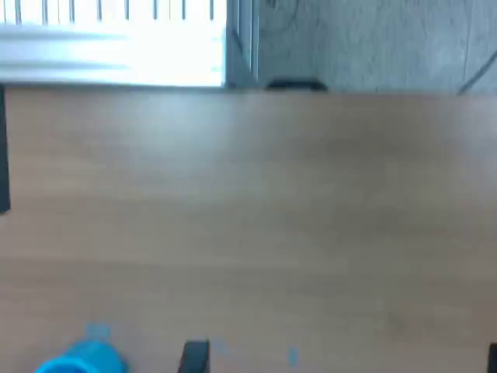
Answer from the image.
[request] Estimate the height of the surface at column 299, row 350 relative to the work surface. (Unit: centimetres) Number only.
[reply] 0.0
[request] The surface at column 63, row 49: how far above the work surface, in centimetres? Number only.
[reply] 6.0
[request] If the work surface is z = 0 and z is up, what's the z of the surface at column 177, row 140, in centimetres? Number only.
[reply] 0.0
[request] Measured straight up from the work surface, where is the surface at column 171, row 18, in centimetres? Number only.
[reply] 5.1
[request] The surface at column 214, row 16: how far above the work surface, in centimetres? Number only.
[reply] 5.1
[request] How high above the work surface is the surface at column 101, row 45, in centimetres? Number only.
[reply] 6.0
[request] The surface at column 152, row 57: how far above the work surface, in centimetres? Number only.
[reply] 6.0
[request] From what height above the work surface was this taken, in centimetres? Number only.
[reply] 56.8
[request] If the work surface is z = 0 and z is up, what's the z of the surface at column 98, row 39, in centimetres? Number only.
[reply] 6.0
